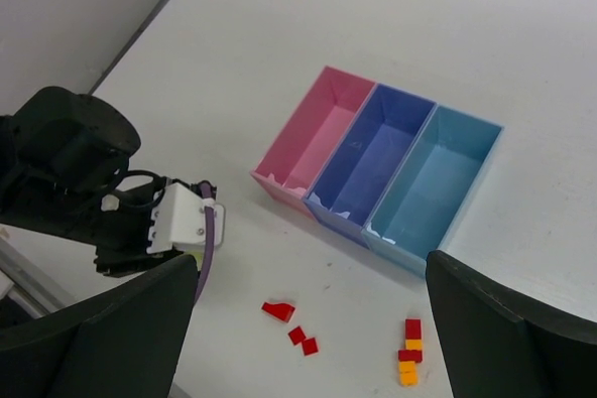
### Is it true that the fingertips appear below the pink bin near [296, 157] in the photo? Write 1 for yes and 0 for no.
1

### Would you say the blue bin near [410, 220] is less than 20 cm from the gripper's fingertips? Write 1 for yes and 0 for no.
0

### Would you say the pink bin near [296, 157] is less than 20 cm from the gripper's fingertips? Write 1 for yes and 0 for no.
0

